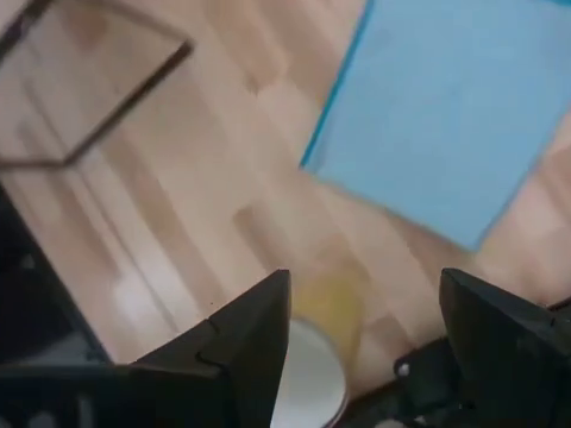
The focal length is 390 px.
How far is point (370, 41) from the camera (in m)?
0.312
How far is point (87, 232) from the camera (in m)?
0.420
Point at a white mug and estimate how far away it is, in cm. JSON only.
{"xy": [308, 379], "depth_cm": 23.6}
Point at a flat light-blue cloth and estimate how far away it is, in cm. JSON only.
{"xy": [469, 113], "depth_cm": 30.3}
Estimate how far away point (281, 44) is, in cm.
33.8
